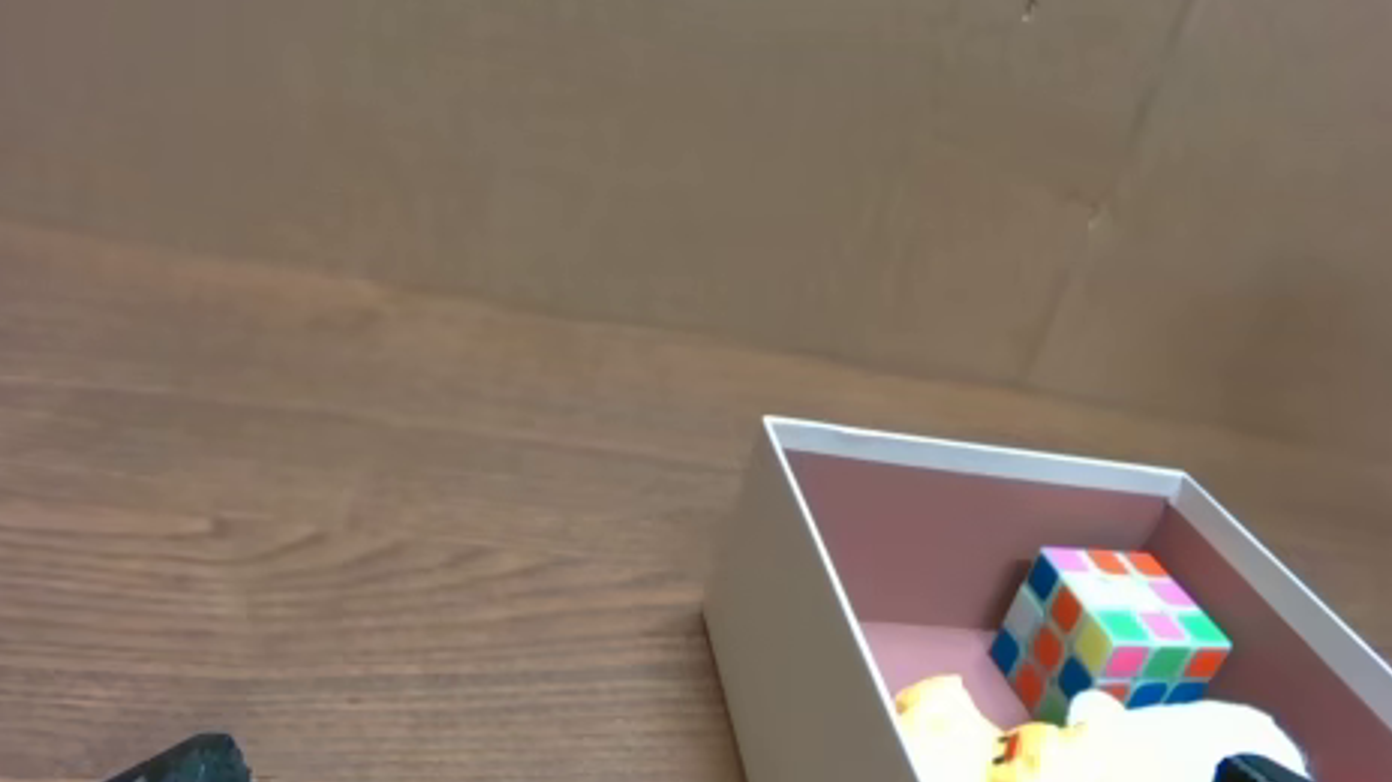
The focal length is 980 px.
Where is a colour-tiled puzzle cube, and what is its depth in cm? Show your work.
Location: (1104, 630)
Edges: (996, 634), (1225, 634)
Apparent span = 1225 − 996 = 229 px
True span ≈ 8.3 cm
Distance = focal length × true span ÷ apparent span = 980 × 8.3 ÷ 229 = 35.5 cm
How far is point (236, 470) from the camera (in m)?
0.39
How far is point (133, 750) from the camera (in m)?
0.27
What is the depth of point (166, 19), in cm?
48.7
